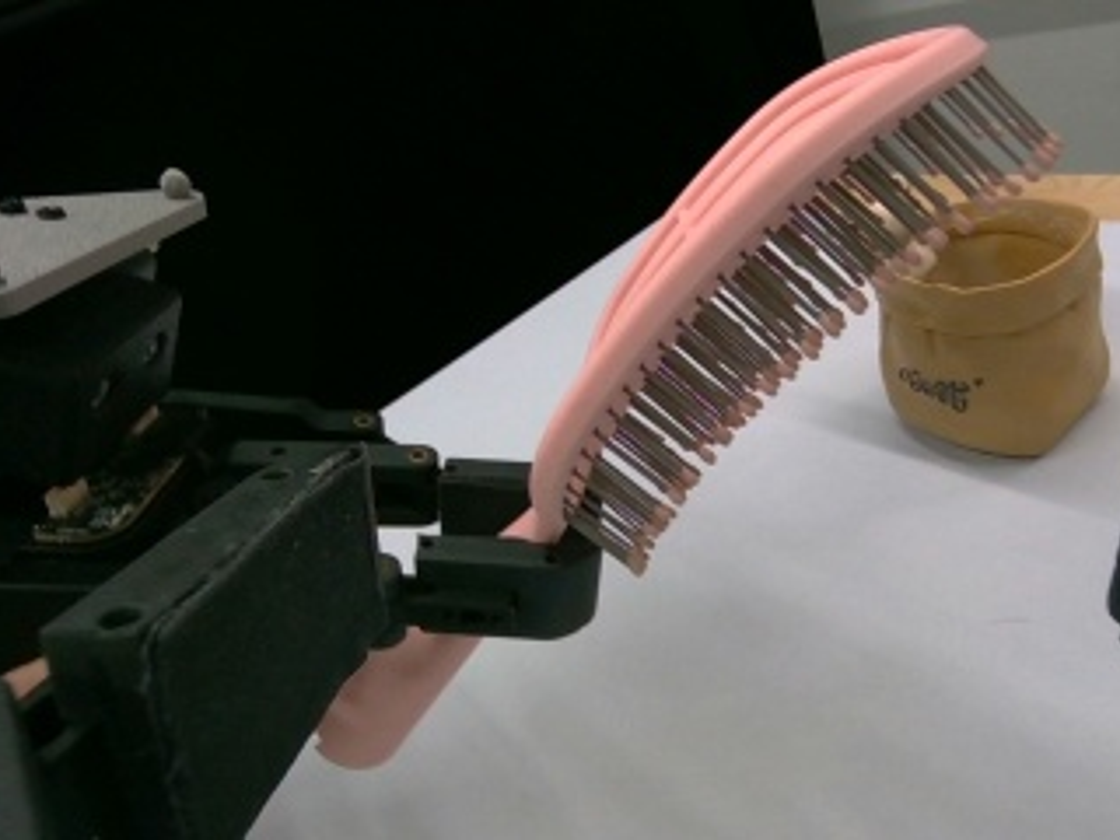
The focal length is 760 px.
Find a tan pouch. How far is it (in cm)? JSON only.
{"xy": [992, 323], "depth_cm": 25.5}
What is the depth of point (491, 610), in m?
0.162
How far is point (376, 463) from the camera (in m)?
0.191
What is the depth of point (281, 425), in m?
0.196
